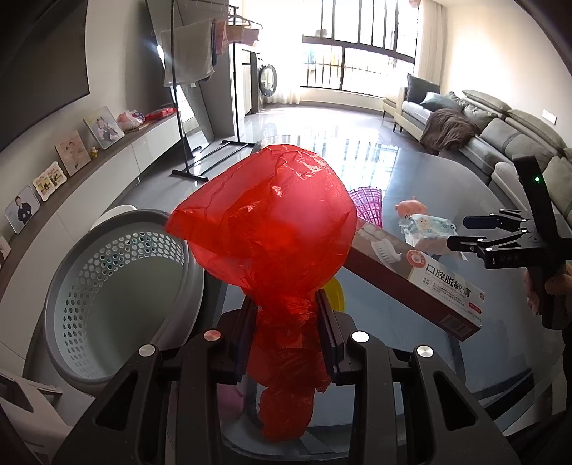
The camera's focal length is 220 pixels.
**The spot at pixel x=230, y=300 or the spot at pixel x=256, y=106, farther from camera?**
Ranking the spot at pixel x=230, y=300 and the spot at pixel x=256, y=106 by depth, the farther comes out as the spot at pixel x=256, y=106.

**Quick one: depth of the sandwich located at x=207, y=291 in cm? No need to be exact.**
I can't answer that: there isn't a sandwich in the photo.

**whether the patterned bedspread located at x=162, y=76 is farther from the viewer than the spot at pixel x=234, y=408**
This photo doesn't show any patterned bedspread.

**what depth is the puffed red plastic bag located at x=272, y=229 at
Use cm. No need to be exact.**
The photo places the puffed red plastic bag located at x=272, y=229 at a depth of 9 cm.

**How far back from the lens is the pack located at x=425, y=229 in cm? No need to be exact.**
Along the camera's viewing axis, the pack located at x=425, y=229 is 25 cm out.

